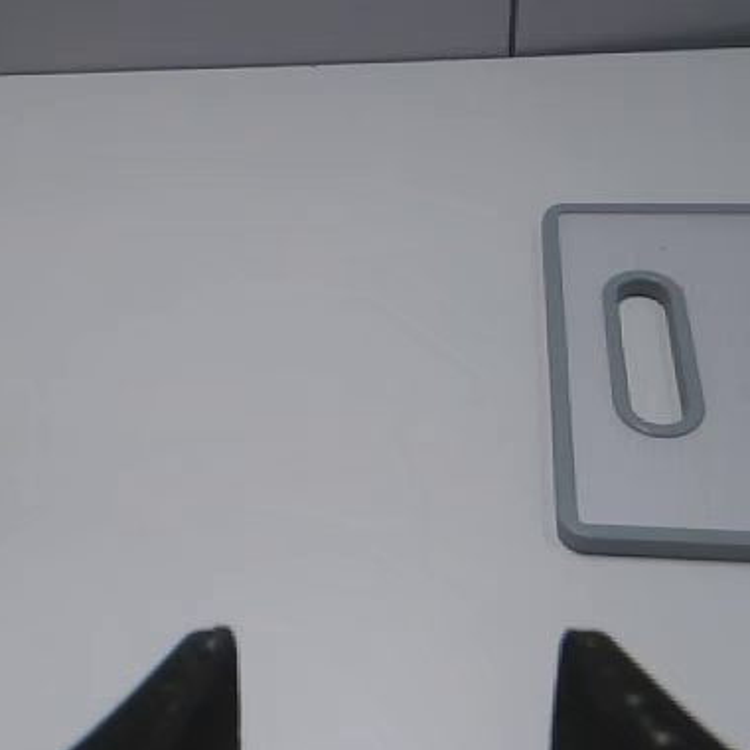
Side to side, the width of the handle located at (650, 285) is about 4.0 centimeters.
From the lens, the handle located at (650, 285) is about 49.1 centimeters away.
